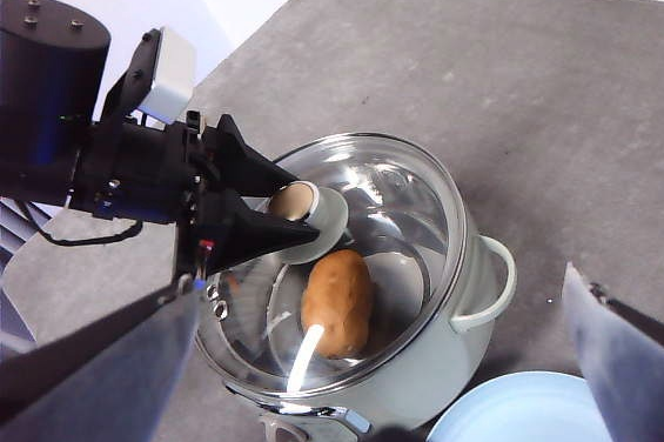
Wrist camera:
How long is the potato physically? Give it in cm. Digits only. 8.9
